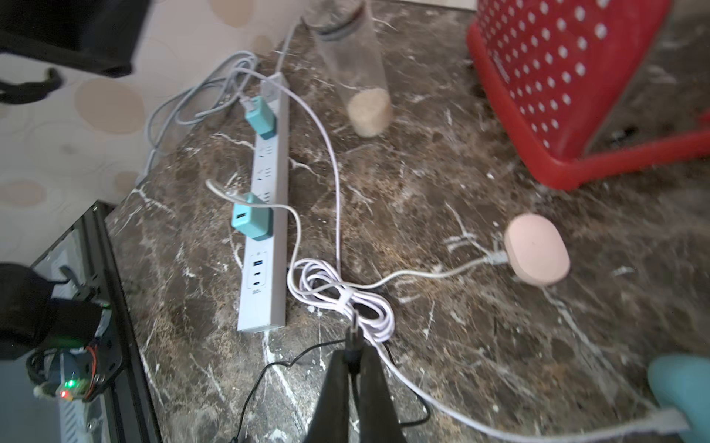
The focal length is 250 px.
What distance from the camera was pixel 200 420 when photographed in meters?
0.281

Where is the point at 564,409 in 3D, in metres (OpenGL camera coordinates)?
(0.162, -0.137, -0.191)

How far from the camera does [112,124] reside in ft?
1.705

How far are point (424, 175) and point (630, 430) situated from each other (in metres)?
0.256

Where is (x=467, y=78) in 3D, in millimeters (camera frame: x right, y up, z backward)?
(165, 191, -357)

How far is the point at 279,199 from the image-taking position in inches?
13.73

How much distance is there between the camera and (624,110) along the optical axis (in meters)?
0.178

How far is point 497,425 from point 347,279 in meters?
0.178

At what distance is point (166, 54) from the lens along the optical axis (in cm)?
52.4

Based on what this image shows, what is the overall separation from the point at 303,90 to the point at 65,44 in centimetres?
40.0

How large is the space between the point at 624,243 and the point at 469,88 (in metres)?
0.244

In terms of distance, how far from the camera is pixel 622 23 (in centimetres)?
14.4

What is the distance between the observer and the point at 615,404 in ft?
0.602

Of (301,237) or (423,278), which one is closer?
(423,278)

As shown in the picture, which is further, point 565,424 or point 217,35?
point 217,35

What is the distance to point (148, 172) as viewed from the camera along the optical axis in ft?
1.895

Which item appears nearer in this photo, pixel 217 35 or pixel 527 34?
pixel 527 34

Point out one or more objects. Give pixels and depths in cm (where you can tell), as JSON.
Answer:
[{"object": "thin black cable", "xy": [352, 334]}, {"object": "coiled white cable", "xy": [342, 297]}, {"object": "pink oval case", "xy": [536, 249], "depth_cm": 21.8}, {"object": "long grey power strip", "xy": [263, 306], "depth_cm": 27.7}]
